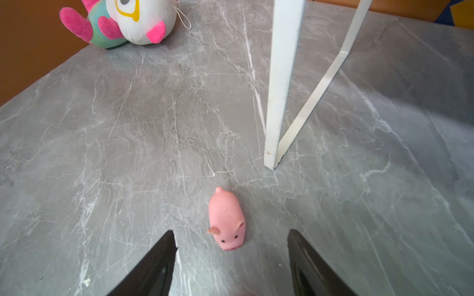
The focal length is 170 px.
In the approach direction, what's the distance between the fingertips and the pig? Reply in plain English.
Looking down the gripper's axis, the fingertips are behind the pig by 4.1 cm.

How far up or down in the gripper frame must the TCP shift to be aligned with the rack leg? Reply in plain English.
Aligning the fingers with the rack leg, as seen in the wrist camera, takes a vertical move of 6.4 cm up.

Tell me which way, left or right, the TCP should go for the rack leg. Reply in plain English.
The rack leg lies to the gripper's right.

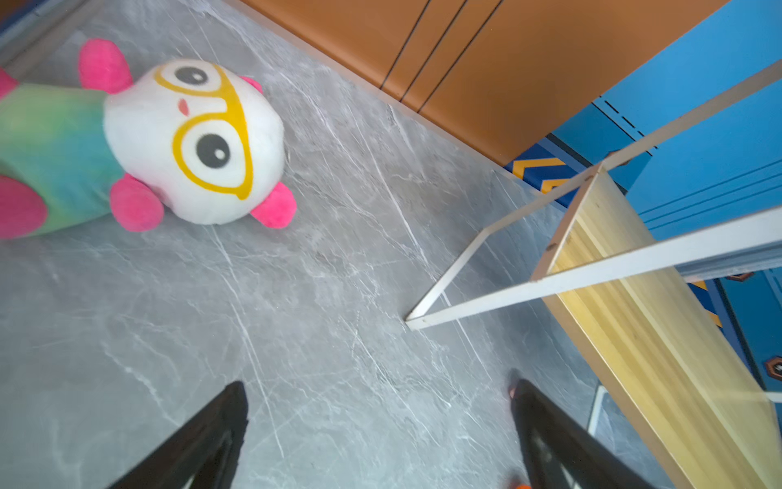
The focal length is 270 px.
In the approach direction, what's the distance between the fingertips and the shelves at (642, 338)? Reply in plain English.
Looking down the gripper's axis, the fingertips are behind the shelves at (642, 338) by 8.9 cm.

Tell me which way, left or right, the TCP should go for the shelves at (642, 338). Reply in plain English.
The shelves at (642, 338) lies to the gripper's right.

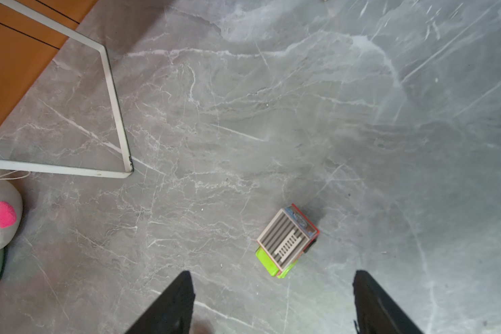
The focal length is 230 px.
In the approach direction, what's the distance between the fingertips and the striped truck at (286, 240)? Reply in plain English.
Looking down the gripper's axis, the fingertips are behind the striped truck at (286, 240) by 4.8 cm.

